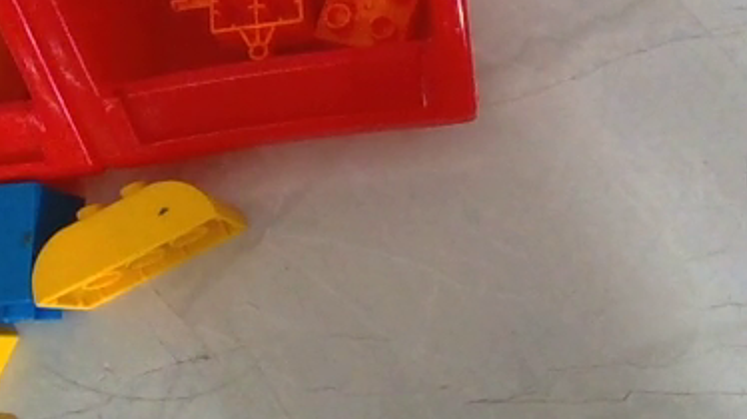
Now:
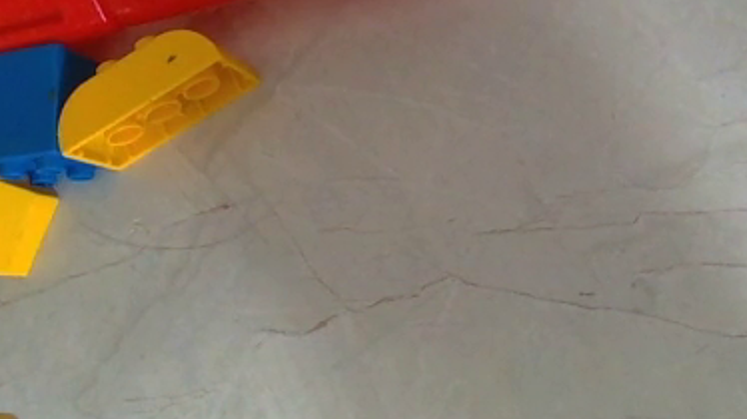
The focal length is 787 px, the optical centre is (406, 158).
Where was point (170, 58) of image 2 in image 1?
[162, 211]
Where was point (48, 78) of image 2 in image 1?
[23, 220]
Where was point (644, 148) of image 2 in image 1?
[635, 325]
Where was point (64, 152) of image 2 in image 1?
[38, 301]
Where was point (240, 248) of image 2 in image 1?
[219, 403]
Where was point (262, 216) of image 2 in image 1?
[244, 370]
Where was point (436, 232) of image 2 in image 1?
[427, 398]
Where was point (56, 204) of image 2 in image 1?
[16, 342]
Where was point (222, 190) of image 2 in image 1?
[202, 339]
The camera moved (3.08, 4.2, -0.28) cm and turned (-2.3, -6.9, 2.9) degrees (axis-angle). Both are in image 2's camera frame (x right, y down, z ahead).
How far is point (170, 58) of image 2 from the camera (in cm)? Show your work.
In image 1: (162, 211)
Lens distortion: small
Corrected for the turn = (162, 211) rotated by (2.3, 6.9, -2.9) degrees = (265, 188)
Shift in y = 188 − 58 = 130 px
Pixels from centre = 188 − 158 = 30 px
Depth = (focal length × move down − pixels from centre × move ahead) ÷ shift = (787 × 4.2 − 30 × (-0.28)) ÷ 130 = (3305.4 − (-8.4)) ÷ 130 = 3313.8 ÷ 130 = 25.5 cm
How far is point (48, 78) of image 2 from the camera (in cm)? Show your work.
In image 1: (23, 220)
Lens distortion: small
Corrected for the turn = (23, 220) rotated by (2.3, 6.9, -2.9) degrees = (138, 202)
Shift in y = 202 − 78 = 124 px
Pixels from centre = 202 − 158 = 44 px
Depth = (focal length × move down − pixels from centre × move ahead) ÷ shift = (787 × 4.2 − 44 × (-0.28)) ÷ 124 = (3305.4 − (-12.32)) ÷ 124 = 3317.72 ÷ 124 = 26.8 cm
